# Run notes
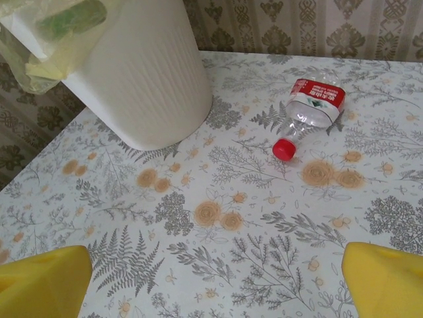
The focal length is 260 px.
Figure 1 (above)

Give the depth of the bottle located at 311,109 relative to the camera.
roughly 0.393 m

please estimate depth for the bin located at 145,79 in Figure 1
roughly 0.384 m

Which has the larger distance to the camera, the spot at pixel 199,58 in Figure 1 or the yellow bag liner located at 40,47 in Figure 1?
the spot at pixel 199,58 in Figure 1

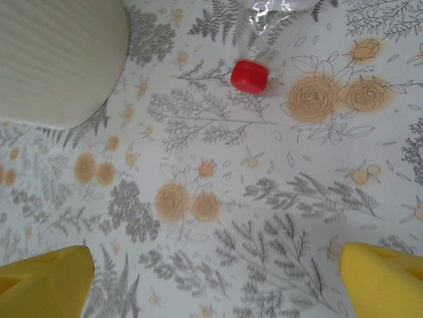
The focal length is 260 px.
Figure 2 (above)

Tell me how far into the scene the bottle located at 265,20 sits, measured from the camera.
roughly 0.257 m

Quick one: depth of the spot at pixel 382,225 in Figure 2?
roughly 0.192 m

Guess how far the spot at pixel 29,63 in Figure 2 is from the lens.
roughly 0.247 m

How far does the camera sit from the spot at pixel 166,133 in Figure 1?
roughly 0.475 m

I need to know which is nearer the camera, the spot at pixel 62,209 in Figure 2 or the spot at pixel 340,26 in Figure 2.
the spot at pixel 340,26 in Figure 2

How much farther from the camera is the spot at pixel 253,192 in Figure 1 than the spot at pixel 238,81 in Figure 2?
0.166 m

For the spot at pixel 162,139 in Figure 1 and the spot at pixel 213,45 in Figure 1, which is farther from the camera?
the spot at pixel 213,45 in Figure 1

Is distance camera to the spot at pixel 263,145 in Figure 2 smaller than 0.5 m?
yes

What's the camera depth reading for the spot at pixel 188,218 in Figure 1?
roughly 0.395 m

